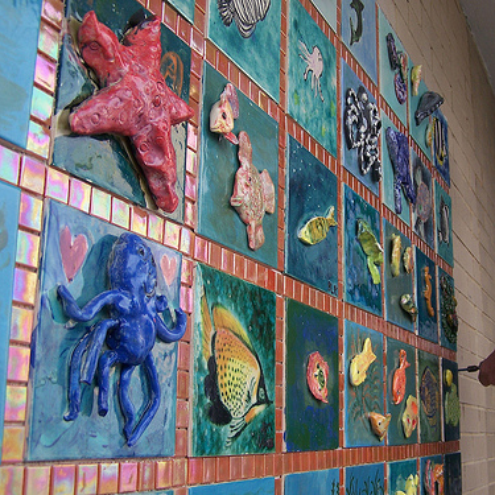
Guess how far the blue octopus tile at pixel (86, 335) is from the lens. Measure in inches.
It's about 42 inches away.
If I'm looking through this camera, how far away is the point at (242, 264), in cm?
I'd say 139 centimeters.
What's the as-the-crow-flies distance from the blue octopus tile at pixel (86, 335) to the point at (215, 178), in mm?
330 millimeters or so.
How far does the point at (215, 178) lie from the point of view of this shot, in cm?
It's about 133 centimeters away.
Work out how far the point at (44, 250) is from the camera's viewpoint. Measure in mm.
The camera is 1039 millimeters from the point at (44, 250).
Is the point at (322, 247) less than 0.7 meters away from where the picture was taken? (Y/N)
N.
